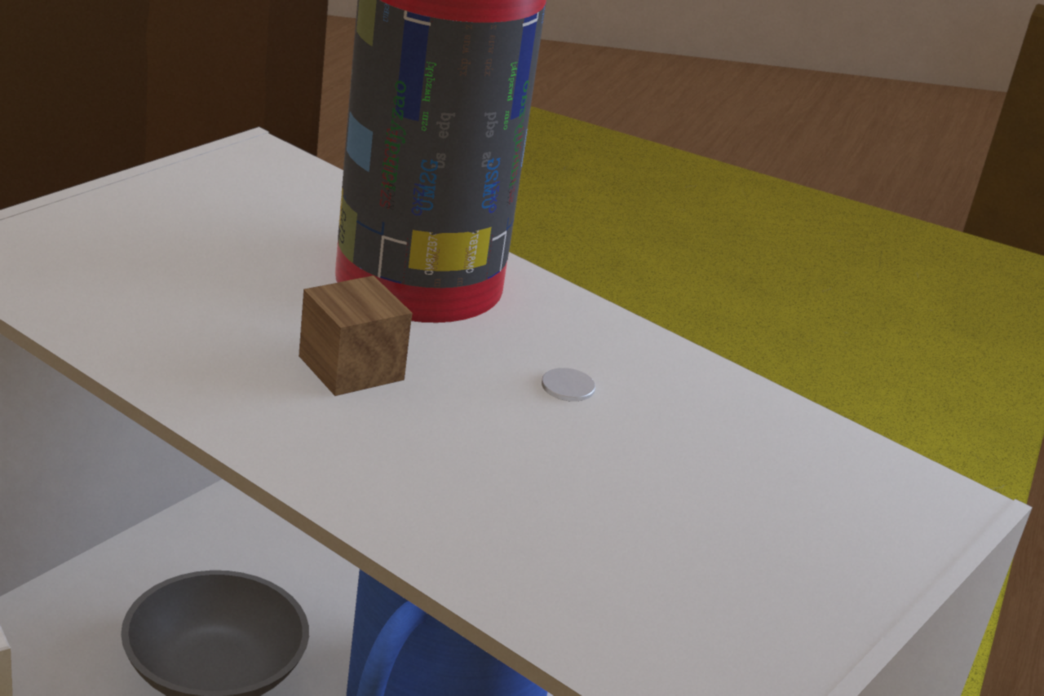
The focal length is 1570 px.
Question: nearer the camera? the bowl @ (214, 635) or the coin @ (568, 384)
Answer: The coin.

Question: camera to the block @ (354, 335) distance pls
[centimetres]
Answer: 52.1 centimetres.

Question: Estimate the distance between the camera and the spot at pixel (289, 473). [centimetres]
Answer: 49.0 centimetres.

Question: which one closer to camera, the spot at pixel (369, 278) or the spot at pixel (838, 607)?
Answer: The spot at pixel (838, 607).

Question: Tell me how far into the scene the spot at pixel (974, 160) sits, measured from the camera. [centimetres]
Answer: 364.0 centimetres.

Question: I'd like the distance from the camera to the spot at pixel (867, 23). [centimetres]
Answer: 396.0 centimetres.

